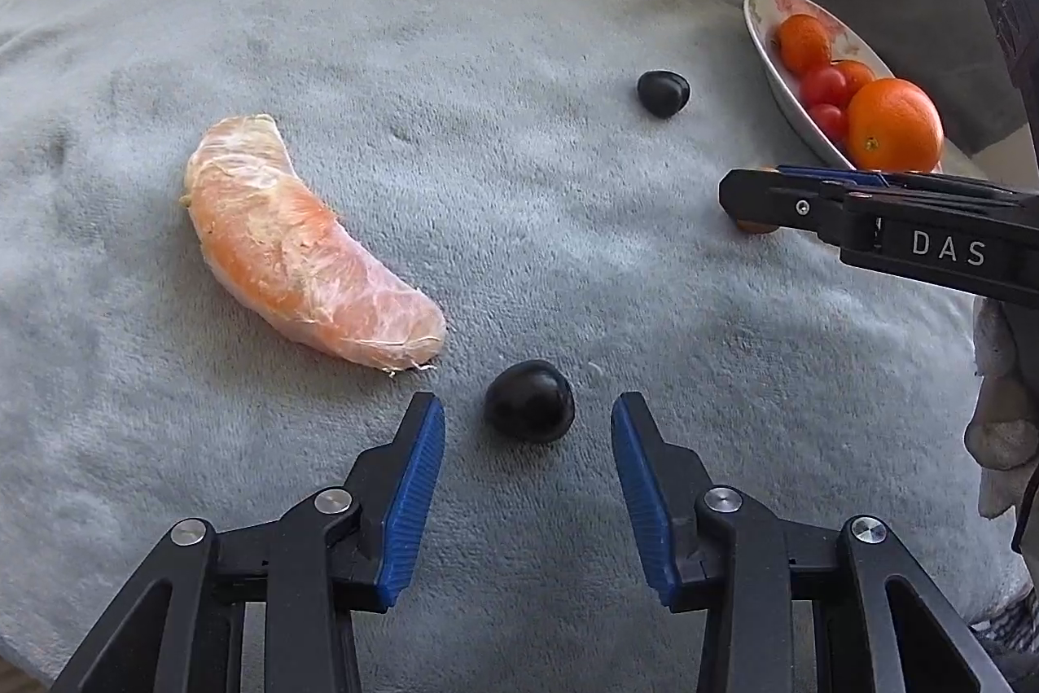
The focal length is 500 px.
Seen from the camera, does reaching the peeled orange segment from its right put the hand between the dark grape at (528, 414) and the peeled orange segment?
yes
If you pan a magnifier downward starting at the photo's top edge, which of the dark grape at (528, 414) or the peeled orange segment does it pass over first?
the peeled orange segment
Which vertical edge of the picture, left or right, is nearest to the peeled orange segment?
left
